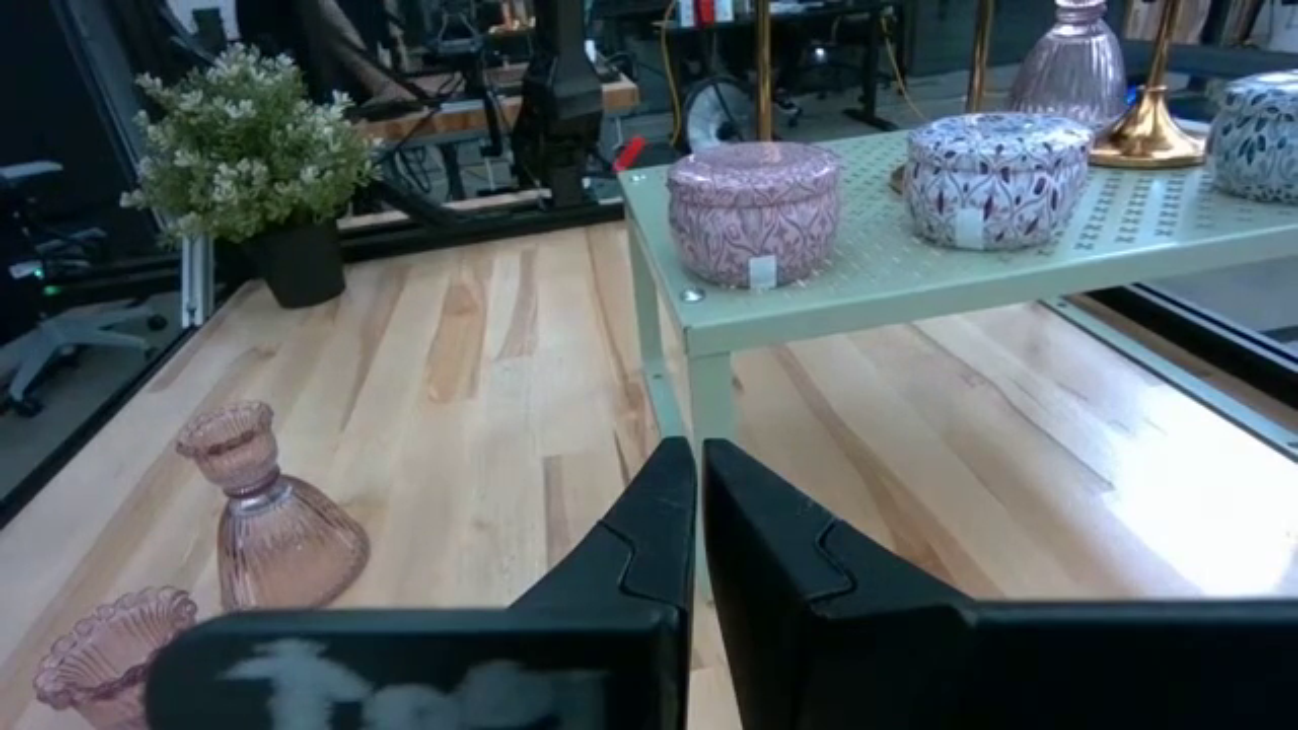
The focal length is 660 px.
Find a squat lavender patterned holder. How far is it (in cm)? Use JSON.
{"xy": [755, 191], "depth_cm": 21.4}
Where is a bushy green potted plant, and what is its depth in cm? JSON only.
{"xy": [254, 165], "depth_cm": 51.6}
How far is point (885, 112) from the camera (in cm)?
352.1
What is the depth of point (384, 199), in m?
0.702
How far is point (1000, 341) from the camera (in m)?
0.439
